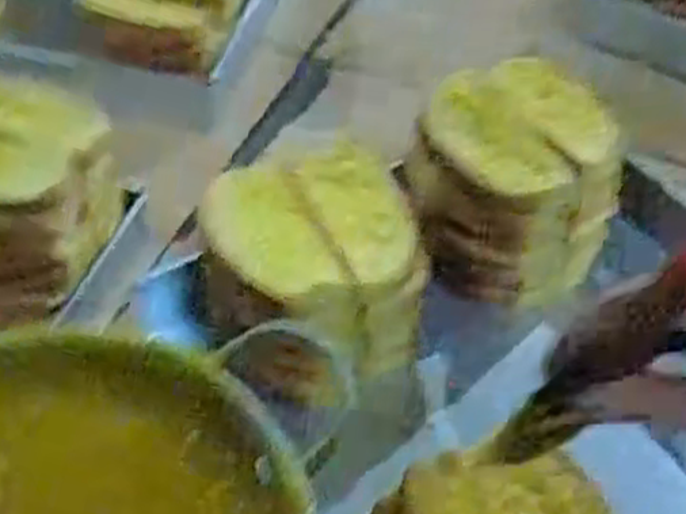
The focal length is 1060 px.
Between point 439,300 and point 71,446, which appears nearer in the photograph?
point 71,446

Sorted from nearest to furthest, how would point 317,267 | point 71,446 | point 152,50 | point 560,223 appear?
point 71,446 < point 317,267 < point 560,223 < point 152,50

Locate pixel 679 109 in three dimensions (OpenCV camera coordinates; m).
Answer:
(0.322, -0.143, 1.034)

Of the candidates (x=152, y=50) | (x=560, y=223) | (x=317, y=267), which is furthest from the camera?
(x=152, y=50)

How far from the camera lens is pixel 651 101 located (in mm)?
1028

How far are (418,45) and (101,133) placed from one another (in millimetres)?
359

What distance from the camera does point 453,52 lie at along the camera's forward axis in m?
1.063

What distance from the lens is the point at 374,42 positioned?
102.7cm

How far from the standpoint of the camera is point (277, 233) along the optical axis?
68.2 centimetres

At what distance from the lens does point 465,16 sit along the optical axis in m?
1.035

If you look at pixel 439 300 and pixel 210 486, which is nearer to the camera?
pixel 210 486

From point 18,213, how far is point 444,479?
0.338 metres

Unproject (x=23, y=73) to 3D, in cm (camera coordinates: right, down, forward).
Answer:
(-30.6, -17.5, 99.0)

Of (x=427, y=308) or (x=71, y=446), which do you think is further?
(x=427, y=308)

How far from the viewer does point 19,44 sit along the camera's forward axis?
3.248 ft

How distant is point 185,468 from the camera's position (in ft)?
1.784

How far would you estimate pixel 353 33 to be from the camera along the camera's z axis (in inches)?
40.43

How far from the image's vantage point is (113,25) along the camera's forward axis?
0.945 metres

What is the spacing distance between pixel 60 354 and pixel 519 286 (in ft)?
1.207

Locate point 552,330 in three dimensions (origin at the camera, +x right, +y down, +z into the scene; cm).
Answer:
(16.3, 5.7, 84.8)

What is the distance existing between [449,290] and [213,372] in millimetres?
252

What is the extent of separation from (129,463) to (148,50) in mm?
524

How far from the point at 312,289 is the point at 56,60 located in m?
0.432
